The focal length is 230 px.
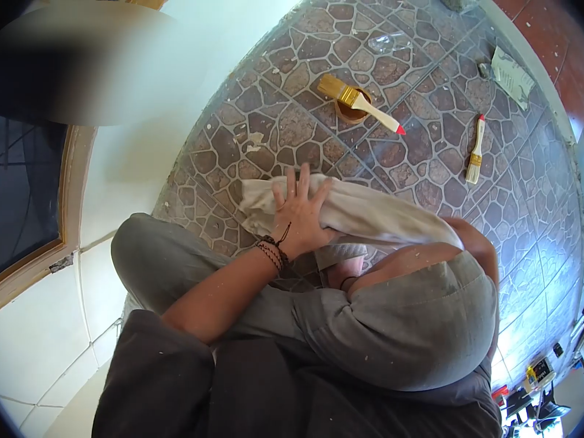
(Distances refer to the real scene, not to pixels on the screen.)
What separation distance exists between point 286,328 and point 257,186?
0.287 metres

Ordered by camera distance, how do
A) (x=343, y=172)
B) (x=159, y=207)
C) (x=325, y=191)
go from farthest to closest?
(x=159, y=207), (x=343, y=172), (x=325, y=191)

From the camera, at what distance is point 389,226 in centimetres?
32.8

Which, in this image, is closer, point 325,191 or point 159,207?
point 325,191

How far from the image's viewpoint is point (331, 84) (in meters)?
0.305

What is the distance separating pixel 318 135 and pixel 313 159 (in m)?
0.052

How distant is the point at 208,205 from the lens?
1.773 ft

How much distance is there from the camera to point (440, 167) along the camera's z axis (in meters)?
0.392

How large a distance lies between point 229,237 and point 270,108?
329mm

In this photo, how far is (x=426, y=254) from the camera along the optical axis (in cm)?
15.0

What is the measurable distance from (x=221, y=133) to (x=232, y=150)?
49mm

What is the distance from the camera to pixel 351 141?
424mm

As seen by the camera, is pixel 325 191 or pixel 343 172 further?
pixel 343 172

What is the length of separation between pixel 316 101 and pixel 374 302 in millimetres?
395

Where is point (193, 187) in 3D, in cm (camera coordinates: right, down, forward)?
(-25.1, -8.0, 53.2)

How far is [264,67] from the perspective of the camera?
40.6cm

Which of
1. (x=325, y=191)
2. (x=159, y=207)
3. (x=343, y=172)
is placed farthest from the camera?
(x=159, y=207)

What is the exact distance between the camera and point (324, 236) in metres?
0.372

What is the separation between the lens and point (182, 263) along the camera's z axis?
0.284 metres

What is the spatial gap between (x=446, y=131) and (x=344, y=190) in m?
0.270

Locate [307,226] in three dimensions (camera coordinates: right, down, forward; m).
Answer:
(0.024, 0.012, 0.356)

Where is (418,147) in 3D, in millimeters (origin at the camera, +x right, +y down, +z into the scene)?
(260, -149, 392)

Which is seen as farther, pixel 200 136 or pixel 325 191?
pixel 200 136
